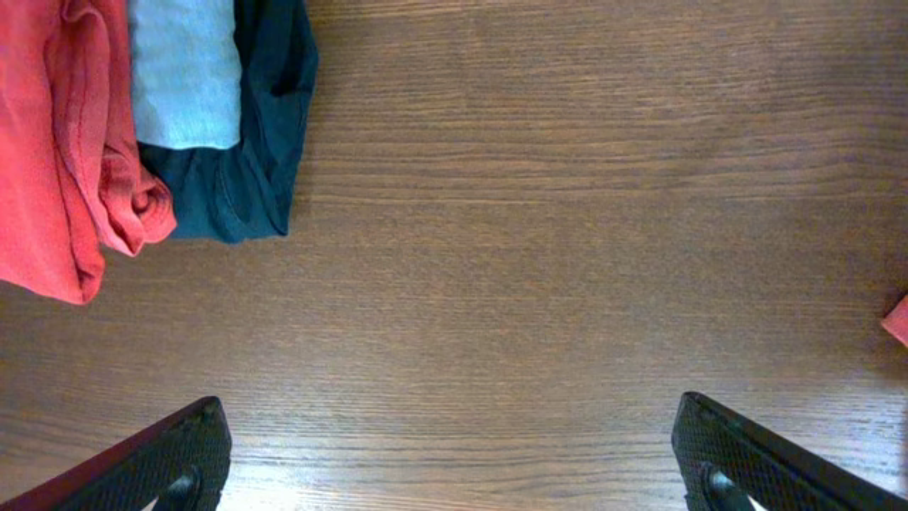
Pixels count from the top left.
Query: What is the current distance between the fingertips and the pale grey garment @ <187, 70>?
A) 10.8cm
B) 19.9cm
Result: B)
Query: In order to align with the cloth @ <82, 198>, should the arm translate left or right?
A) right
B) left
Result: B)
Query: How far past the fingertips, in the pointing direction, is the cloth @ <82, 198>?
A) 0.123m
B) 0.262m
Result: A)
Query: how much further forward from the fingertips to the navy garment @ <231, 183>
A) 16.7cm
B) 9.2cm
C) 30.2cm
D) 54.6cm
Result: A)
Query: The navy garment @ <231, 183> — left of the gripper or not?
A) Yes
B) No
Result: A)
